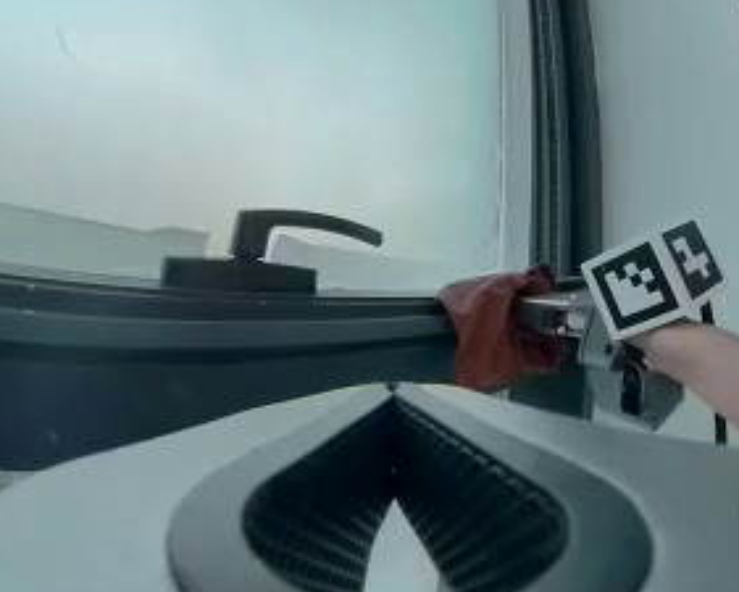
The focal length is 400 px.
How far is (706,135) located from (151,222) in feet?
2.170

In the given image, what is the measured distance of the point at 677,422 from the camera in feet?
1.535

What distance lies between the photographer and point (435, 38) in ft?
1.416

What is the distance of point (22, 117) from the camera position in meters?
0.200

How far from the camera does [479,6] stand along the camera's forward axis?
0.487m

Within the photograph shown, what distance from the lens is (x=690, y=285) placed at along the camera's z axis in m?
0.237

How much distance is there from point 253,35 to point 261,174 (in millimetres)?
127

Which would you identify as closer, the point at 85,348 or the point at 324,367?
the point at 85,348

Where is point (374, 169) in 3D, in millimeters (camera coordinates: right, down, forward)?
(5, -130, 395)

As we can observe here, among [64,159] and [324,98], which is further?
[324,98]

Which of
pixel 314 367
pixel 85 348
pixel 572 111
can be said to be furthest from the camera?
pixel 572 111

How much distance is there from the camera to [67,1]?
7.73 inches

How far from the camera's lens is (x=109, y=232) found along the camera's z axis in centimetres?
24.9

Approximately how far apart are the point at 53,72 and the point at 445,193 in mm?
414

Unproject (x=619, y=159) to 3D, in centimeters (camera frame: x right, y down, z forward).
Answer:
(37.4, -18.9, 50.4)

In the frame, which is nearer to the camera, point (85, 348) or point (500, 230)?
point (85, 348)

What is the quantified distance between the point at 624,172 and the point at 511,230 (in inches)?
7.70

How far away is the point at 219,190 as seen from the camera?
29.6cm

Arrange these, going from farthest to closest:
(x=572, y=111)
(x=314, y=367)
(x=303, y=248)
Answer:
(x=572, y=111) > (x=303, y=248) > (x=314, y=367)

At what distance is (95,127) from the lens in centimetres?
23.2

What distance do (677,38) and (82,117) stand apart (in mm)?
735

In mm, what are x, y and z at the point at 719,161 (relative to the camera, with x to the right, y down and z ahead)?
(476, -157, 409)

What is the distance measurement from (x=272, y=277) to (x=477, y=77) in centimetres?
42.2
